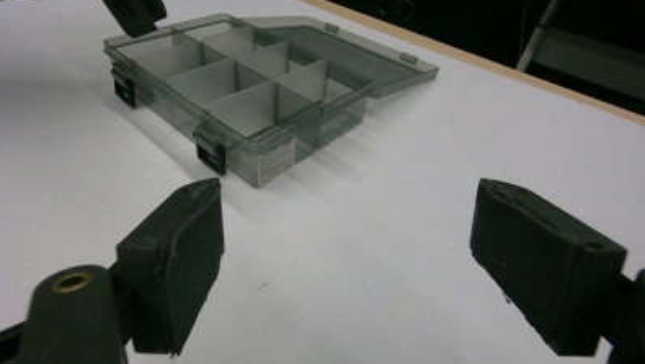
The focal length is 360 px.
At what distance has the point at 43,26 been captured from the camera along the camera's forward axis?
1.284 feet

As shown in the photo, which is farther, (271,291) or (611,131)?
(611,131)

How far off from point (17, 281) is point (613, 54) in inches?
66.89

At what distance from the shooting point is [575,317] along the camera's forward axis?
0.067 meters

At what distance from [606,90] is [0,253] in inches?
69.26

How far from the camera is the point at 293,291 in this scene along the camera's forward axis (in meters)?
0.187

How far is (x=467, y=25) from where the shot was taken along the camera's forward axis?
65.79 inches

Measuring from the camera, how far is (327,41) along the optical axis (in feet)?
1.415

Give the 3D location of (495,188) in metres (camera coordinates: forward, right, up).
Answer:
(0.088, 0.043, -0.002)

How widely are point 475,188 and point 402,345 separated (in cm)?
13.8

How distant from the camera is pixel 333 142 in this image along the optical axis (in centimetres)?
28.6

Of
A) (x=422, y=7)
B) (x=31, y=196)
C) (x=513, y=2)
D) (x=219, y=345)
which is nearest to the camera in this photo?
(x=219, y=345)

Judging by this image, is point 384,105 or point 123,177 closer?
point 123,177

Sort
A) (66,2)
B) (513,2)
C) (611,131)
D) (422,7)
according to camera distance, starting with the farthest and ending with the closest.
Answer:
(422,7) > (513,2) > (66,2) > (611,131)

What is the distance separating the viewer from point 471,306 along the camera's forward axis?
7.51 inches

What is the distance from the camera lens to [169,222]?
0.233 feet

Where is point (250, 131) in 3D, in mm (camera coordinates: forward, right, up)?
(276, -56, 40)

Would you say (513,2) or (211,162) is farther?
(513,2)

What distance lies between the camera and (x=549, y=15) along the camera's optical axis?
51.66 inches

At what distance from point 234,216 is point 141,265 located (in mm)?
158

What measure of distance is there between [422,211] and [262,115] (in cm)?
13.9

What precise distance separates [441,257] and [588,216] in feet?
0.411

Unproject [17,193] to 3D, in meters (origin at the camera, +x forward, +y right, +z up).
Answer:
(0.214, -0.189, -0.007)
